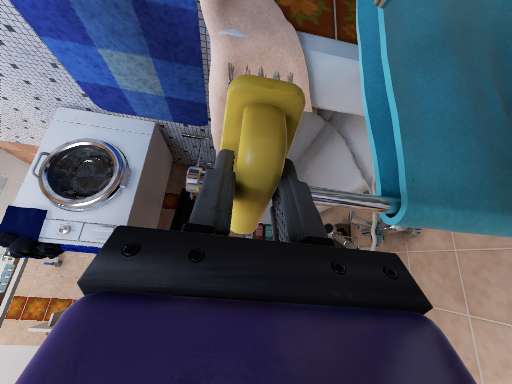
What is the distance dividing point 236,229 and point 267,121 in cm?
10.2

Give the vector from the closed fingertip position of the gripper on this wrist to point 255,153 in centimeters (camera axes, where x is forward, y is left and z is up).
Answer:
(-4.4, -0.2, 0.5)

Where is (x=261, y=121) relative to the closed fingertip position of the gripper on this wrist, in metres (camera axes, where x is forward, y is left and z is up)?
(-0.040, -0.005, 0.023)

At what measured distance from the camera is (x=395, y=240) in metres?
0.760

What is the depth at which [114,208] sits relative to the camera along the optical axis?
47.73 inches

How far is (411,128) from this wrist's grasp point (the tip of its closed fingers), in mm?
176

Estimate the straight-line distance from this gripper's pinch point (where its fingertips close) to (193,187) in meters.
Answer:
0.051

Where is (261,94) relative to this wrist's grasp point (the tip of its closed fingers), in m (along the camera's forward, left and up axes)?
(-0.033, -0.005, 0.040)

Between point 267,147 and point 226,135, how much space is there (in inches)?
2.08

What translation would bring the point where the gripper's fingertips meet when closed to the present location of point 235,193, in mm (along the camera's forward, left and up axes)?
(-20, 11, -16)

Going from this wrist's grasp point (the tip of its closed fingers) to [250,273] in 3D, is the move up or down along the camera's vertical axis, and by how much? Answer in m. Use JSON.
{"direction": "down", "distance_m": 0.038}

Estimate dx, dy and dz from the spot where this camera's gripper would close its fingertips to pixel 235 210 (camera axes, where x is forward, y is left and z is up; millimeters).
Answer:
(-1, 13, -29)

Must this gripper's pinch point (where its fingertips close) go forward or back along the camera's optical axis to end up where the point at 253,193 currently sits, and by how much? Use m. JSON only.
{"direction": "back", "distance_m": 0.029}

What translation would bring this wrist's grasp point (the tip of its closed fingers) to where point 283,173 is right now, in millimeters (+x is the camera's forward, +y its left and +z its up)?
(-24, -19, -4)

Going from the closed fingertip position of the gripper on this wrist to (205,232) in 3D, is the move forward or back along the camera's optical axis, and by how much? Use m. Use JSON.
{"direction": "back", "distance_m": 0.075}

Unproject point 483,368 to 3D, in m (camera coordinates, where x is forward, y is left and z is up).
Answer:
(0.472, -0.514, -0.398)

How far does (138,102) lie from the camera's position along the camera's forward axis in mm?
1255

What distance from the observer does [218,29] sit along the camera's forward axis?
340 mm

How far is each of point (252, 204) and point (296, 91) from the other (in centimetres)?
7.2

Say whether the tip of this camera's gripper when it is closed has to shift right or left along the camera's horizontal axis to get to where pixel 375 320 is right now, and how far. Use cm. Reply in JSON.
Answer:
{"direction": "right", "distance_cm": 3.2}
